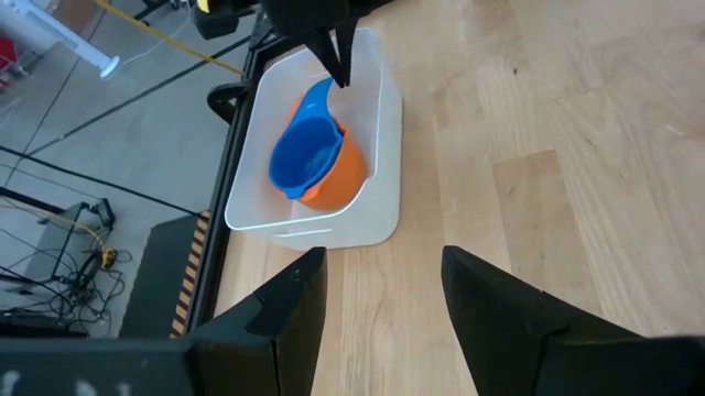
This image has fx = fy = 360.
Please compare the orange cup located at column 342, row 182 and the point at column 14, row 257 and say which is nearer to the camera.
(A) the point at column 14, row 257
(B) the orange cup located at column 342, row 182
(B)

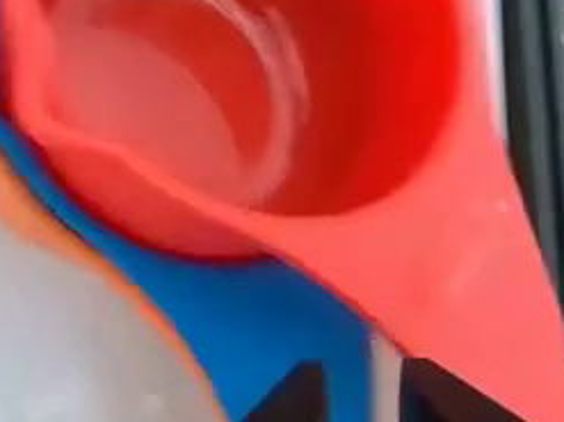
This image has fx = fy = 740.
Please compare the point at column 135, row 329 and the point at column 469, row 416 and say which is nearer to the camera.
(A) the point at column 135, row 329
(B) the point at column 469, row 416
(B)

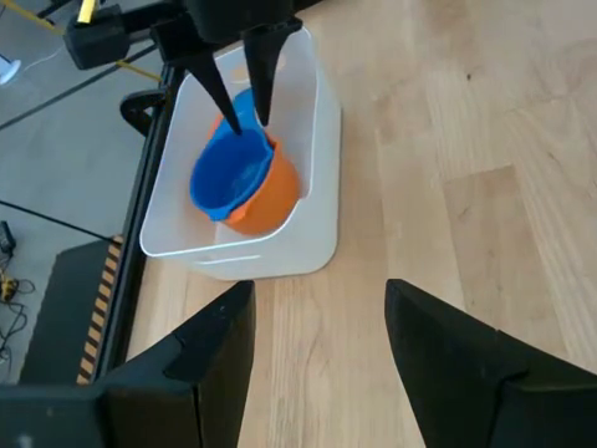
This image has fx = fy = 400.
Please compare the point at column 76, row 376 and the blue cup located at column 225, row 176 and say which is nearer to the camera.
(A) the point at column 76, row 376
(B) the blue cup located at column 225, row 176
(B)

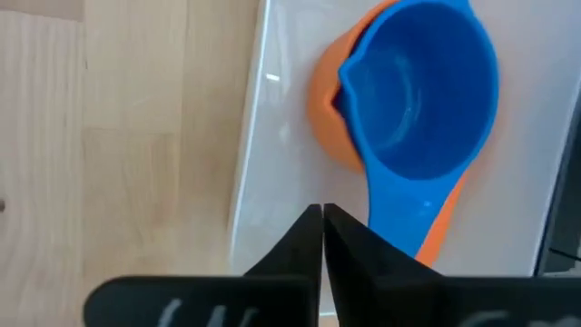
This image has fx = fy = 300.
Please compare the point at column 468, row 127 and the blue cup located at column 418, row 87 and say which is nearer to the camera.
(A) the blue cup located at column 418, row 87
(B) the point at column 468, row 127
(B)

